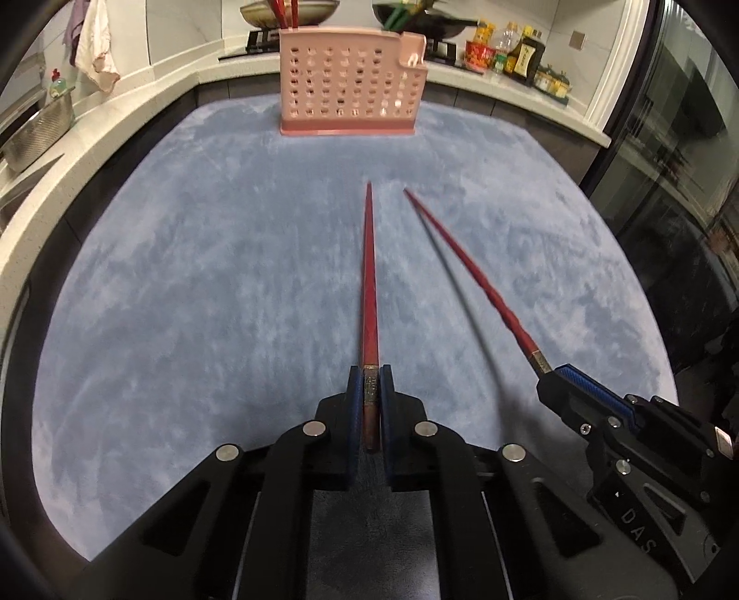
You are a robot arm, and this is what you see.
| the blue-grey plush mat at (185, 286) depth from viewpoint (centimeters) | 18.0 |
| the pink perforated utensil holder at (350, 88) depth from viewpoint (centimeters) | 27.1 |
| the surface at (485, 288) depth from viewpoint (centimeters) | 21.0 |
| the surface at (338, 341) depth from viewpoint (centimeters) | 17.6 |
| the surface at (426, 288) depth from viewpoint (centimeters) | 20.6 |
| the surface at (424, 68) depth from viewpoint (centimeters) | 26.1 |
